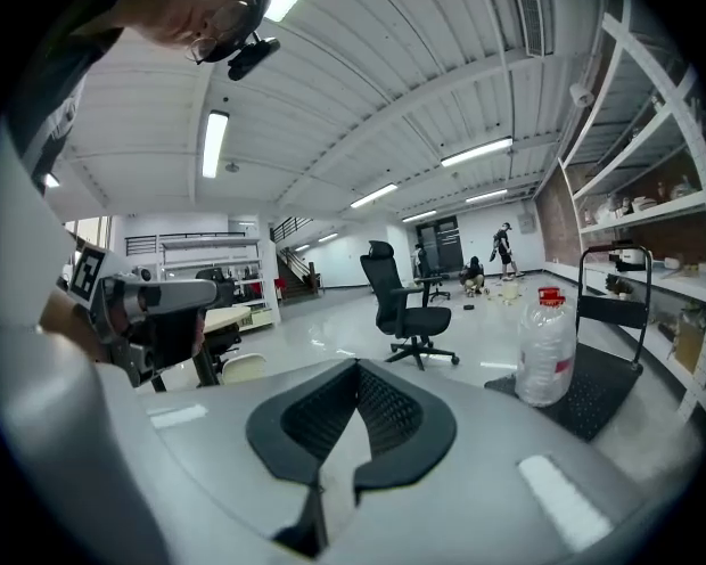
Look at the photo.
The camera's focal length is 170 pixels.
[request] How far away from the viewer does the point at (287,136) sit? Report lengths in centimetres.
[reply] Around 186.5 cm
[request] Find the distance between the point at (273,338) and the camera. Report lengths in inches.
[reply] Around 104.8 in
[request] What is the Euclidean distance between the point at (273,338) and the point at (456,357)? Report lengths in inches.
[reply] Around 102.5 in
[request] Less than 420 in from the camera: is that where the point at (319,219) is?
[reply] Yes
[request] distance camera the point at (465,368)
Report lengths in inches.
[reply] Around 45.4 in
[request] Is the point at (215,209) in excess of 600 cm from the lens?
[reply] No
